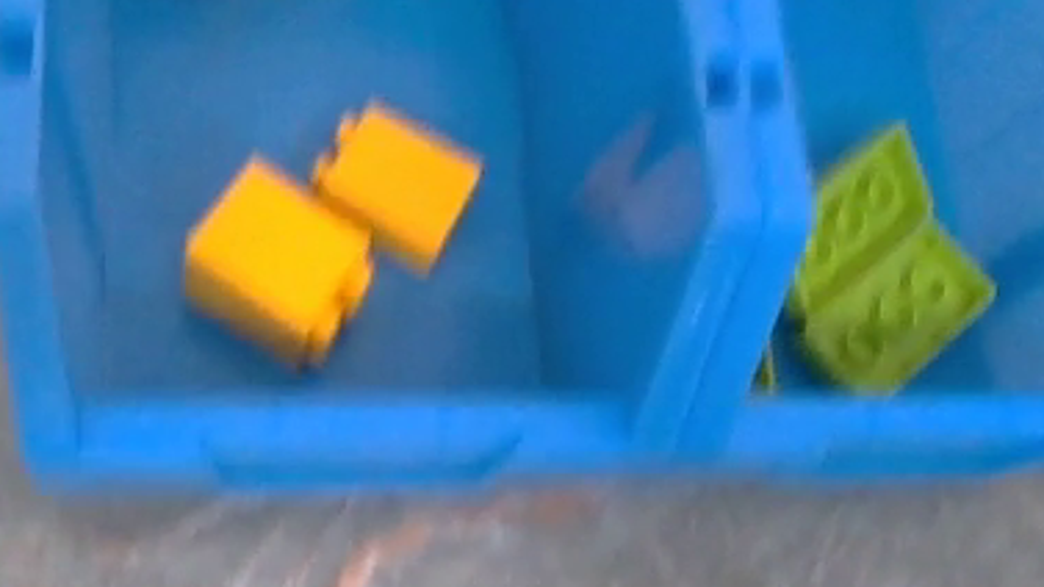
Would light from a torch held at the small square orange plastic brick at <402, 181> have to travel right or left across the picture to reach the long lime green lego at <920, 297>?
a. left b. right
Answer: b. right
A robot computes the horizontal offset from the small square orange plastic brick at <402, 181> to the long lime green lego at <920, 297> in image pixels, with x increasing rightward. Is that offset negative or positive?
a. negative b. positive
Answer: b. positive
